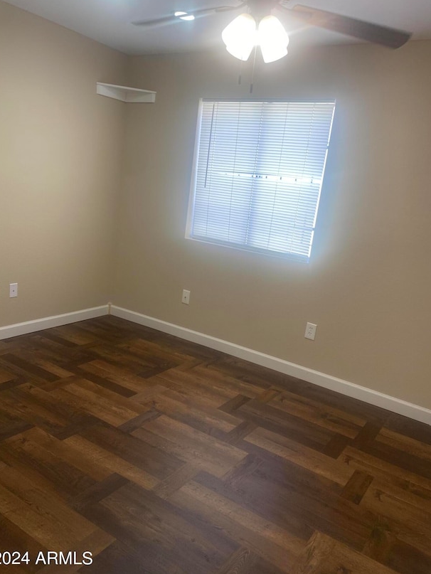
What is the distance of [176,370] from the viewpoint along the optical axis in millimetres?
3202

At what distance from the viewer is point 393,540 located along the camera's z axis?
184cm

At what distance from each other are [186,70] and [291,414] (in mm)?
2790

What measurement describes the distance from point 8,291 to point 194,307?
1.48m

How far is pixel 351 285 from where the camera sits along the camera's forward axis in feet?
9.97

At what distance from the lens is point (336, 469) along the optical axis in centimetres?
227

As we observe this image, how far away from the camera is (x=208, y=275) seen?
3.67 m

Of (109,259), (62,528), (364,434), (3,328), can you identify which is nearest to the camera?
(62,528)

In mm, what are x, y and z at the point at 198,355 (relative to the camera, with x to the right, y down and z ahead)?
(-141, 555, 3522)

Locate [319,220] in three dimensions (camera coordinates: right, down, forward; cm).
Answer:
(75, -48, 310)

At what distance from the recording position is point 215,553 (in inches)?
65.3

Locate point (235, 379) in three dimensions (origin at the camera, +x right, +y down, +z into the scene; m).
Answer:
(0.14, 0.68, 3.18)

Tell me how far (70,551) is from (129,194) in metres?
3.06

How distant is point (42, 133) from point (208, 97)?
131 centimetres

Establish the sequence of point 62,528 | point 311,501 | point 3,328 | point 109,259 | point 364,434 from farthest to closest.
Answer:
point 109,259 → point 3,328 → point 364,434 → point 311,501 → point 62,528

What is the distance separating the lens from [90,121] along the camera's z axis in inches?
142

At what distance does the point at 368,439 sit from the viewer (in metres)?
2.61

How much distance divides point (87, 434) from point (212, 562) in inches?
38.6

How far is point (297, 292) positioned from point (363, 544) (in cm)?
179

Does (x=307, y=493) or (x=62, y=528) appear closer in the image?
(x=62, y=528)

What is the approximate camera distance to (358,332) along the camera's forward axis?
3051 mm

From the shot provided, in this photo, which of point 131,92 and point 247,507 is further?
point 131,92

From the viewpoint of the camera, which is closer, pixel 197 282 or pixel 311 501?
pixel 311 501
